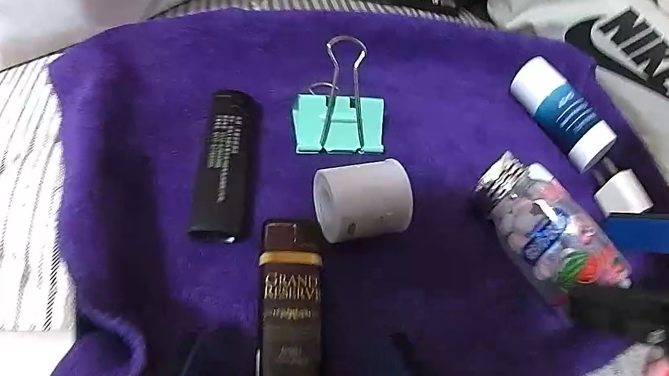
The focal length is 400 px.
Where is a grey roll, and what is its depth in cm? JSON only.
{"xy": [363, 200], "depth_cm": 13.9}
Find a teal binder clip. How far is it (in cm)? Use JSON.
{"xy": [341, 123], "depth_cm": 17.5}
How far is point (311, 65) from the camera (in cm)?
19.9
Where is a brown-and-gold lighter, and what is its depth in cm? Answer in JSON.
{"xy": [291, 322], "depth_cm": 13.0}
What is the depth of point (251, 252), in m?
0.153
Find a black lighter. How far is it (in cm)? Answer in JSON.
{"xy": [224, 168], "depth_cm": 15.8}
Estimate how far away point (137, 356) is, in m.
0.100
